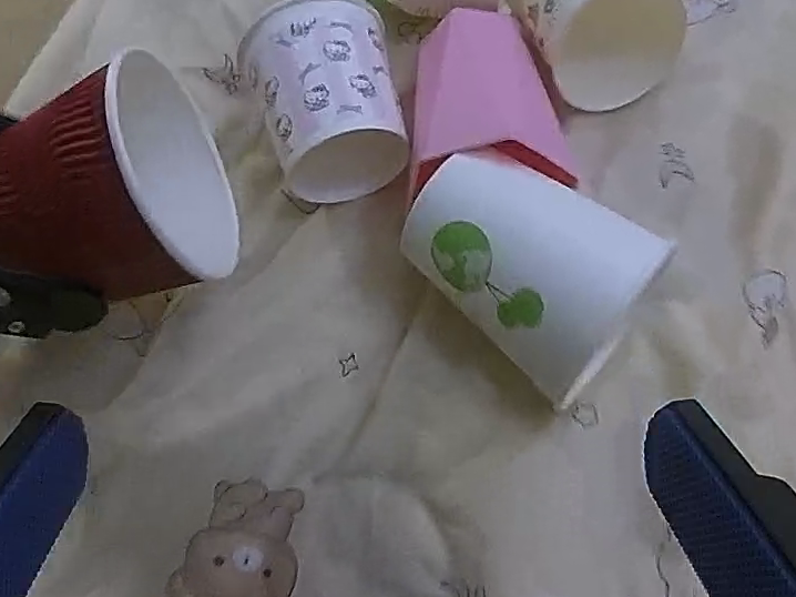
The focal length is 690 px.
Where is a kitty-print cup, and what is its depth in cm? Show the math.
Pixel: (333, 99)
Edges: (264, 111), (392, 82)
Size in pixels = sqrt((392 - 264)^2 + (111 - 82)^2) = 131 px
Physical size: about 5.5 cm
Distance = focal length * physical size / size in pixels = 690 * 5.5 / 131 = 29.0 cm
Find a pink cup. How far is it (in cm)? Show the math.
Pixel: (482, 99)
Edges: (413, 107), (549, 94)
Size in pixels = sqrt((549 - 413)^2 + (107 - 94)^2) = 137 px
Physical size: about 5.4 cm
Distance = focal length * physical size / size in pixels = 690 * 5.4 / 137 = 27.2 cm
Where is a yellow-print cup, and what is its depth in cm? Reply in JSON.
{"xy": [593, 10], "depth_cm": 25.7}
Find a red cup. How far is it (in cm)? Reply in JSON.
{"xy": [94, 188], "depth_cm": 18.3}
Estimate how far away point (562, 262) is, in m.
0.21
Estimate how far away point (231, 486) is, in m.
0.26
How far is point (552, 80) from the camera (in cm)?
29.5
